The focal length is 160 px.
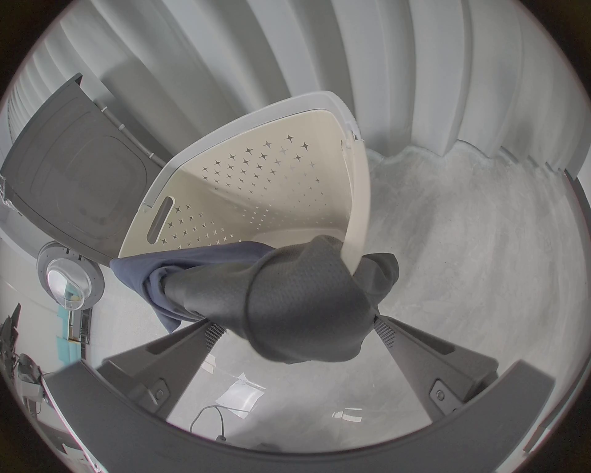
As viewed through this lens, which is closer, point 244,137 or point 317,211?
point 244,137

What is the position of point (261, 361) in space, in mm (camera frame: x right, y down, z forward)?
(-96, 347, 370)

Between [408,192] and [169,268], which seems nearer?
[169,268]

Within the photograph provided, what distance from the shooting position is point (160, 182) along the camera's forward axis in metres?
0.277

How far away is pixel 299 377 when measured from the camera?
12.65 inches

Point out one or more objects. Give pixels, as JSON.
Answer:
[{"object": "black garment", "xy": [296, 302]}]

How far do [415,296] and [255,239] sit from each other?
1.639ft

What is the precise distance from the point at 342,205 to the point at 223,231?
332 millimetres

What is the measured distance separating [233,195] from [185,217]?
0.132 meters

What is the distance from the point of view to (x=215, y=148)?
0.266 m

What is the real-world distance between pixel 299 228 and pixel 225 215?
0.227 metres

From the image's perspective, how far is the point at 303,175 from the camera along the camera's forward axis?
30.9 cm

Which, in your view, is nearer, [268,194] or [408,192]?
[268,194]

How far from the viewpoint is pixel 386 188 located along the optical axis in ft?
1.562

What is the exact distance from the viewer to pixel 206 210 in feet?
1.266

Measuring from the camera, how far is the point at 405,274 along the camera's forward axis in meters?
0.349

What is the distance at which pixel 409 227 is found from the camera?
396 mm

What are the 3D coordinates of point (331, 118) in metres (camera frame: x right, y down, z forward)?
(0.045, -0.151, 0.174)
